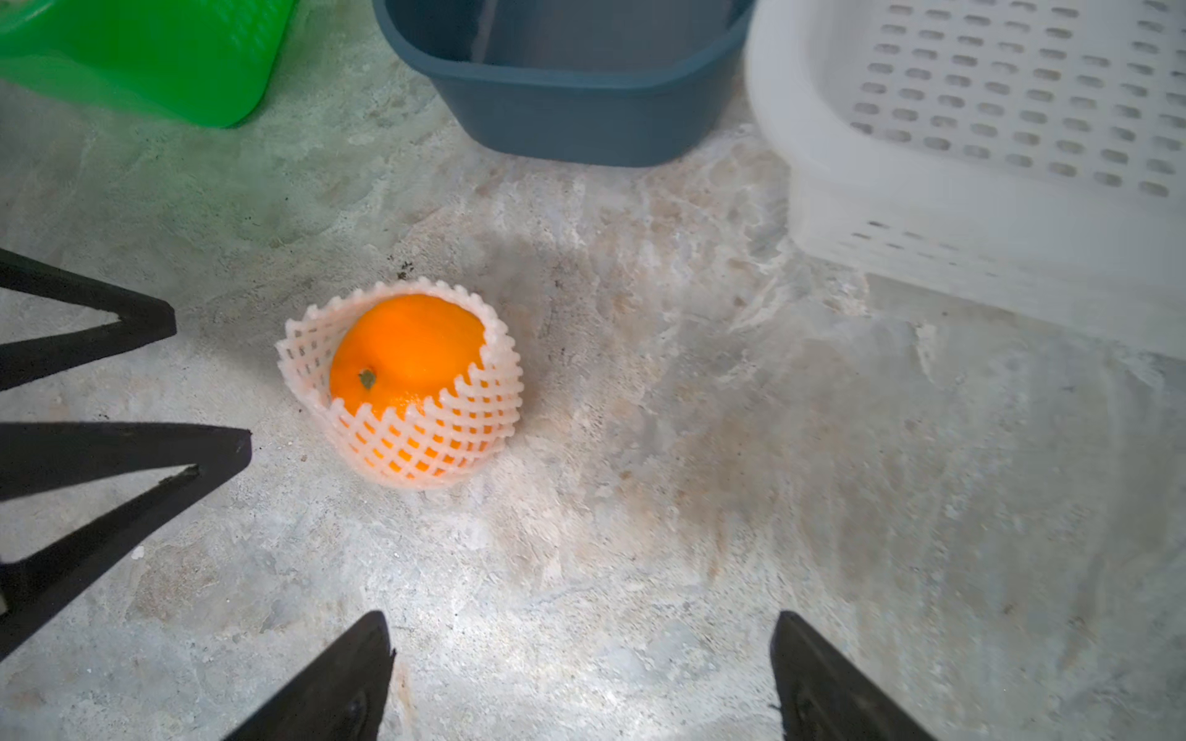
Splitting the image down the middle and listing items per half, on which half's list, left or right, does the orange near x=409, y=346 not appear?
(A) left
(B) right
B

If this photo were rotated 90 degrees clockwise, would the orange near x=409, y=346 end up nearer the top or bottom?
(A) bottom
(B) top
B

